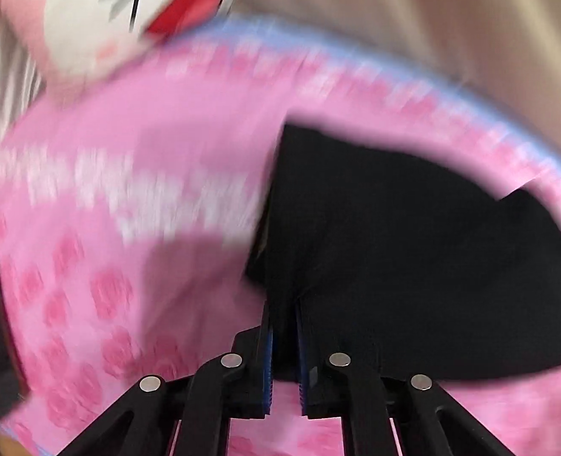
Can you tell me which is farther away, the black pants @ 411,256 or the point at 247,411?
The black pants @ 411,256 lies farther out.
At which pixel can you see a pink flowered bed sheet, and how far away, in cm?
114,256, 17.0 centimeters
